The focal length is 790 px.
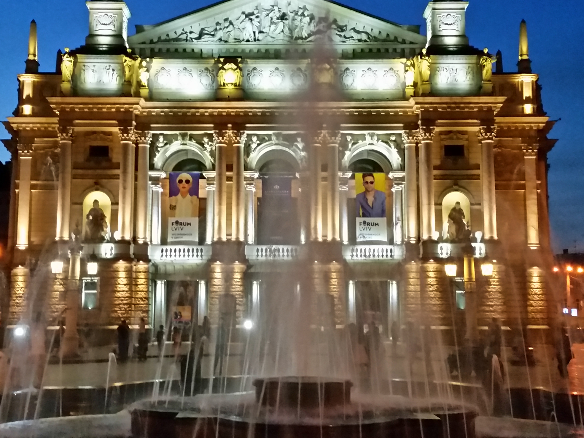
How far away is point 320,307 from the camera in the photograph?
26.7 m

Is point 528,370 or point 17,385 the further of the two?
point 528,370

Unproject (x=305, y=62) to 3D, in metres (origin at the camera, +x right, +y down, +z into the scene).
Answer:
(0.86, -9.78, 49.39)

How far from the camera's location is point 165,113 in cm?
4973

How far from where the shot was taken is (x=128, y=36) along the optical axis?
51.5 m

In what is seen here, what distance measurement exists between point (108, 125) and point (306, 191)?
13169 millimetres

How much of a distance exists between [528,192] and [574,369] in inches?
864

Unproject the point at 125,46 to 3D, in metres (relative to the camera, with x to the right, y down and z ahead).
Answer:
(-10.62, -10.99, 50.06)

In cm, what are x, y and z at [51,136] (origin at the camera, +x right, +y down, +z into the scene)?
(-1579, -541, 5159)

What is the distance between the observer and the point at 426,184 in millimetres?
48959

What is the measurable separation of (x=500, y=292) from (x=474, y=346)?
20.9 meters

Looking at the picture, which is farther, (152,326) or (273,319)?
(152,326)

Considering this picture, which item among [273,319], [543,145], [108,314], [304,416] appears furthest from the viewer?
[543,145]

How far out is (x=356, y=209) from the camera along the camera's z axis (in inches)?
1935

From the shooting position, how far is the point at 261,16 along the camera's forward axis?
50328 millimetres

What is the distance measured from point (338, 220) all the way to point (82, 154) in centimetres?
1668

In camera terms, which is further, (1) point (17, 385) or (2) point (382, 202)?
(2) point (382, 202)

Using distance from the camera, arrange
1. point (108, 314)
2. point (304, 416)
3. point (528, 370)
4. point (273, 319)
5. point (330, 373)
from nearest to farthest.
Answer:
point (304, 416) < point (330, 373) < point (528, 370) < point (273, 319) < point (108, 314)

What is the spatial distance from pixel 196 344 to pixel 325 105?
1531cm

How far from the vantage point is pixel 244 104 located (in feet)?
162

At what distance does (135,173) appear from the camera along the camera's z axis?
49614mm

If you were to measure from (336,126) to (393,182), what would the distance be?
5192mm

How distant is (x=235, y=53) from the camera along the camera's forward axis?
5028 cm
